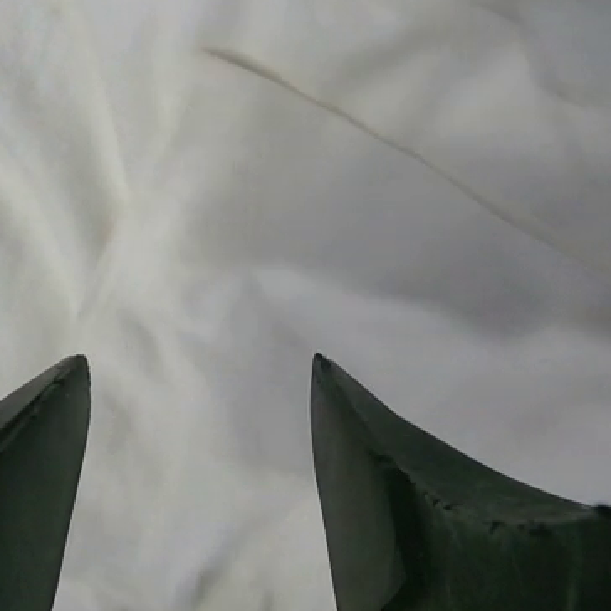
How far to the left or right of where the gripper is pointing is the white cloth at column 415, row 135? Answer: Right: 0.054 m.
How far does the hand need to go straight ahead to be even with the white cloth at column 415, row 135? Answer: 0.056 m.
